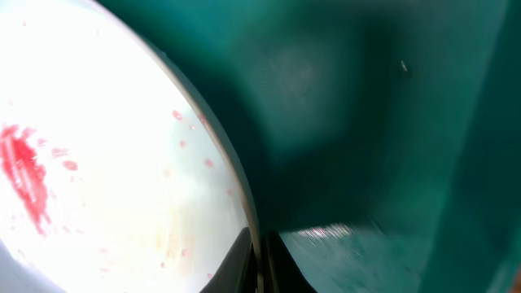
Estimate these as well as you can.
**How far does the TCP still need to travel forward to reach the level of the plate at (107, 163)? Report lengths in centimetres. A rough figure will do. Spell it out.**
three centimetres

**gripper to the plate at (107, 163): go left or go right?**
left

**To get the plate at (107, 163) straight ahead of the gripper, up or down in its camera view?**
up

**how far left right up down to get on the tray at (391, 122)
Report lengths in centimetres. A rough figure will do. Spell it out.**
four centimetres right / four centimetres up

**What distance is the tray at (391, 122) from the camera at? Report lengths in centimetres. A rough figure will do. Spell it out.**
eight centimetres

